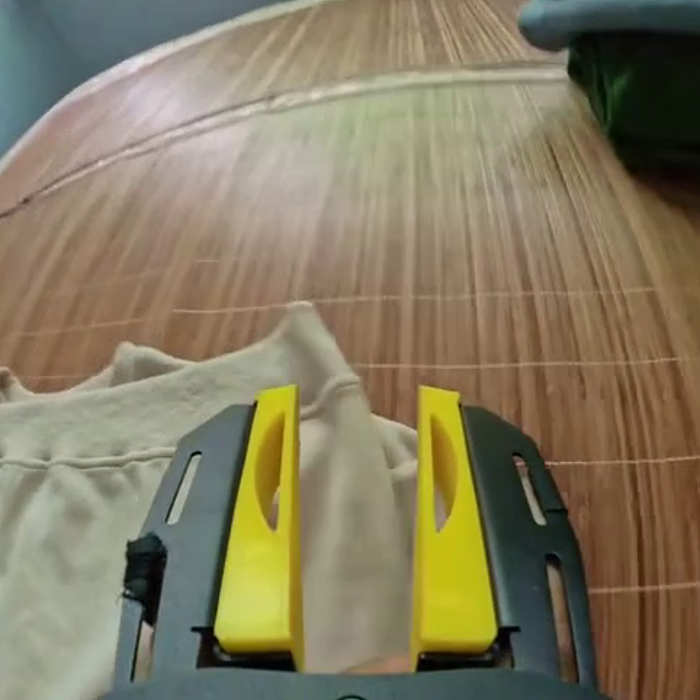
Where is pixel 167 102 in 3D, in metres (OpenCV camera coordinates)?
(-0.359, -0.501, 0.685)

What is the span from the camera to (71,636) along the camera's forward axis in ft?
0.61

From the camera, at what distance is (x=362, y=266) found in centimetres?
32.2

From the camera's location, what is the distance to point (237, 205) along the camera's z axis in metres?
0.41

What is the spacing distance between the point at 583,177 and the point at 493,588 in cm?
37.7

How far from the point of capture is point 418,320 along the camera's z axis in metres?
0.28

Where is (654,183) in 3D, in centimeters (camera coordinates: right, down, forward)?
(27.8, -16.5, 29.7)

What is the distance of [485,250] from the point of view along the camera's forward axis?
301mm

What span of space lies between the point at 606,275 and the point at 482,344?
0.11 metres

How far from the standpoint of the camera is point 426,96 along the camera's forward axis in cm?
44.4

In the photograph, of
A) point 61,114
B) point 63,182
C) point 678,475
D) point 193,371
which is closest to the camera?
point 678,475

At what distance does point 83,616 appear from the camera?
0.636ft

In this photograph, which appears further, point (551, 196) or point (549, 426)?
point (551, 196)

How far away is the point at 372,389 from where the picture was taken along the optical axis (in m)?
0.26

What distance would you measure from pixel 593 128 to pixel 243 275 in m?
0.39

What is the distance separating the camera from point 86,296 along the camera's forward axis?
1.335ft

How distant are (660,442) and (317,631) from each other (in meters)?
0.22

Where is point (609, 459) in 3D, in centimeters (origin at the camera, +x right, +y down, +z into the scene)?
(15.1, 5.9, 19.8)

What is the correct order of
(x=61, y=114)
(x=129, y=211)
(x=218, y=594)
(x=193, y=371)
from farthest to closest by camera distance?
(x=61, y=114)
(x=129, y=211)
(x=193, y=371)
(x=218, y=594)

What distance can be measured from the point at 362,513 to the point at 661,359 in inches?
8.49

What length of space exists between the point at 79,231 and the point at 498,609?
2.112 ft

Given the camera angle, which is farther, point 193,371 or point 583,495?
point 193,371
